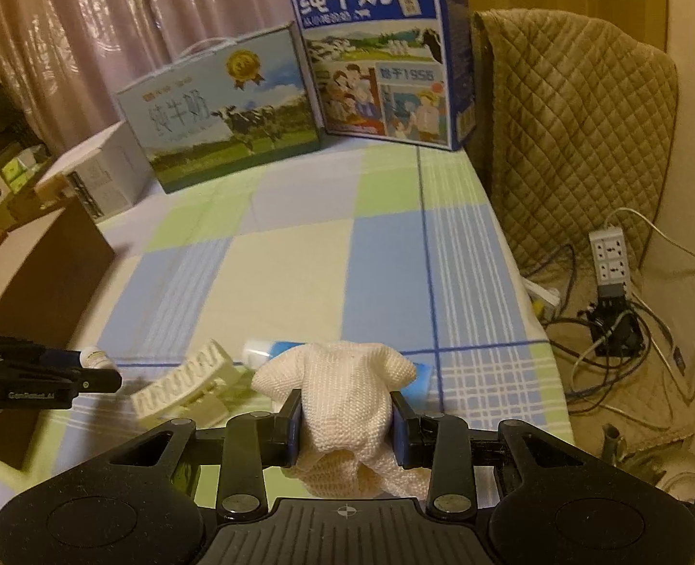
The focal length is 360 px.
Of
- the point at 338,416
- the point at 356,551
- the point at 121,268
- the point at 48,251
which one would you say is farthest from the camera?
the point at 121,268

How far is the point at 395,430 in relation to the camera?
0.10 metres

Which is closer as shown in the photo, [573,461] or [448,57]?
[573,461]

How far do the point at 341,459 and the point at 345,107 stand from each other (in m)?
0.47

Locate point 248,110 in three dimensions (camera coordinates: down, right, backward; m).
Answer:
(-0.233, -0.131, -0.432)

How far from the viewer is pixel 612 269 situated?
0.53 meters

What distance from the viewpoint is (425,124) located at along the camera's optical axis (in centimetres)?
42.1

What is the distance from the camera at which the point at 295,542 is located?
1.75 inches

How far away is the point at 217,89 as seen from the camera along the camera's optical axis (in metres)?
0.40

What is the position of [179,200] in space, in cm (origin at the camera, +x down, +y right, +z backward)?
(-12.5, -24.7, -48.3)

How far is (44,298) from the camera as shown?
302 millimetres

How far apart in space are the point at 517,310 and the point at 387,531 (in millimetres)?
247

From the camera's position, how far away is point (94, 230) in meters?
0.39

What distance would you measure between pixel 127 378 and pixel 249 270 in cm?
16.3

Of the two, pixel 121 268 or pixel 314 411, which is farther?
pixel 121 268

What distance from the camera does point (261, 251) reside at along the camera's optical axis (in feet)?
1.19

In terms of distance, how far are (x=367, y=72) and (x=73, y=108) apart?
5.064 ft

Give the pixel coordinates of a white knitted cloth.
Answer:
[342, 399]
